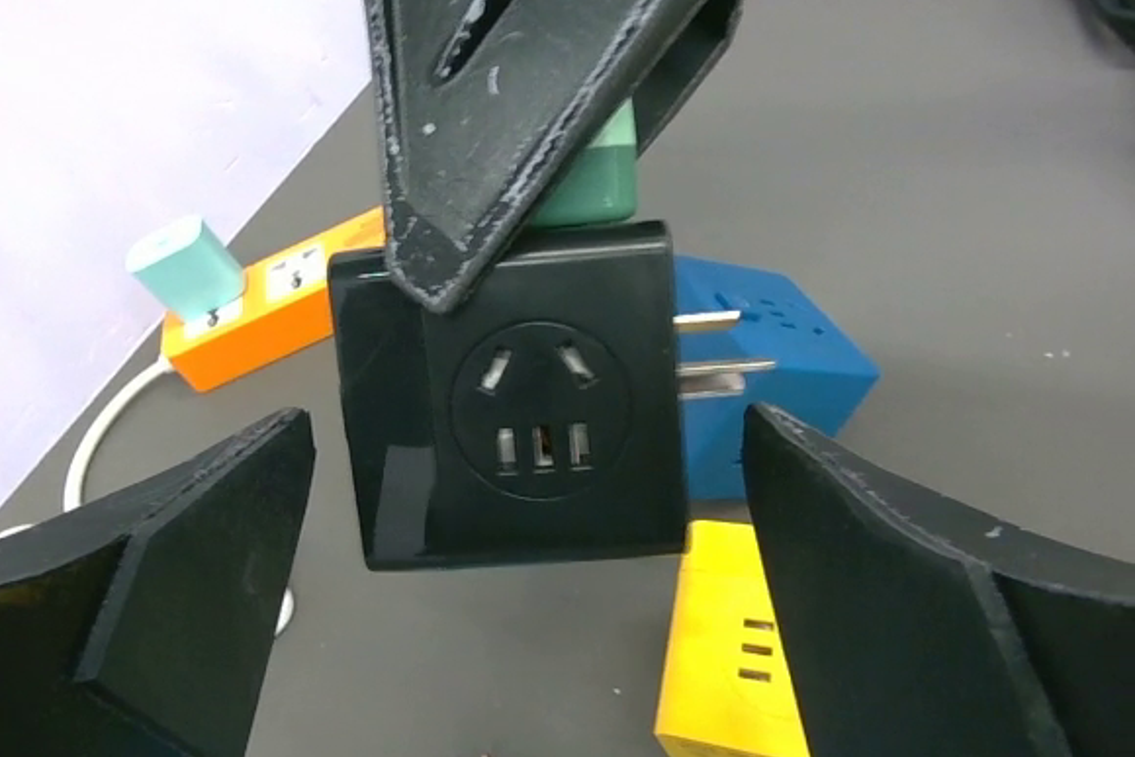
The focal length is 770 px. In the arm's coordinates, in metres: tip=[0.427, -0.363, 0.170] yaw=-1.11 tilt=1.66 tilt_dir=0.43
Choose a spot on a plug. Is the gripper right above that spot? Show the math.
Plug: pixel (591, 180)
Where the gripper would land: (523, 426)
Error right in the image ≈ 0.027 m
Error up in the image ≈ 0.013 m
Image right, in the arm's axes = (cos(yaw), sin(yaw)) = (cos(-1.11), sin(-1.11)) = (0.445, -0.896)
Image up, in the arm's axes = (-sin(yaw), cos(yaw)) = (0.896, 0.445)
Move = error right × image right + error up × image up = 0.027 × (0.445, -0.896) + 0.013 × (0.896, 0.445) = (0.024, -0.018) m
New position = tip + move = (0.427, -0.363) + (0.024, -0.018) = (0.451, -0.381) m
Length of the move = √(0.024² + (-0.018)²) = 0.030 m
Lined up (within 0.02 m)? 0.030 ≥ 0.02, so no
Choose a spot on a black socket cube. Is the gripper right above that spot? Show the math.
Black socket cube: pixel (509, 396)
Where the gripper would land: (523, 426)
Error right in the image ≈ 0.005 m
Error up in the image ≈ -0.009 m, after correcting for the viewing angle (in raw pixels, the point is above the landing spot)
Image right, in the arm's axes = (cos(yaw), sin(yaw)) = (cos(-1.11), sin(-1.11)) = (0.445, -0.896)
Image up, in the arm's axes = (-sin(yaw), cos(yaw)) = (0.896, 0.445)
Move = error right × image right + error up × image up = 0.005 × (0.445, -0.896) + (-0.009) × (0.896, 0.445) = (-0.006, -0.008) m
New position = tip + move = (0.427, -0.363) + (-0.006, -0.008) = (0.421, -0.371) m
Length of the move = √((-0.006)² + (-0.008)²) = 0.010 m
Lined up (within 0.02 m)? 0.010 < 0.02, so yes
